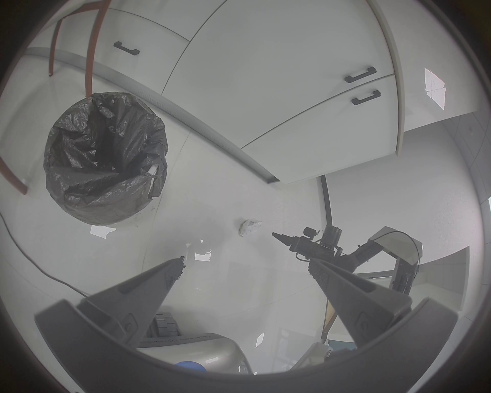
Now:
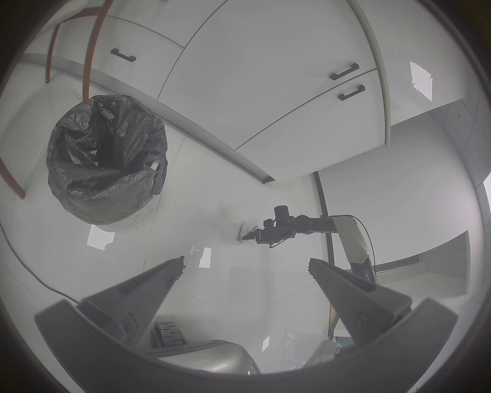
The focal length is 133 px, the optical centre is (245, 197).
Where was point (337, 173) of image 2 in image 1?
[344, 175]
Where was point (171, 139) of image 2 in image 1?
[174, 135]
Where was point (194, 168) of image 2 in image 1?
[198, 165]
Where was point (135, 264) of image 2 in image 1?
[135, 261]
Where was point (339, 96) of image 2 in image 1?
[353, 100]
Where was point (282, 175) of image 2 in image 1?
[288, 176]
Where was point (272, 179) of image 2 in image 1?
[277, 180]
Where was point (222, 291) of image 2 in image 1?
[220, 290]
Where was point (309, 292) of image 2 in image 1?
[306, 294]
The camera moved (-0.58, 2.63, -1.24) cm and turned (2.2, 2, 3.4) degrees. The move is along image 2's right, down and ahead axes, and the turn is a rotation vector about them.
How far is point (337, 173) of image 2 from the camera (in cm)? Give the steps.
Same point in image 1: (344, 175)
Lens distortion: too large to triangulate
Depth by eye ≈ 212.0 cm
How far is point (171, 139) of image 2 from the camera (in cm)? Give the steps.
Same point in image 1: (174, 135)
Lens distortion: too large to triangulate
Depth by eye ≈ 49.7 cm
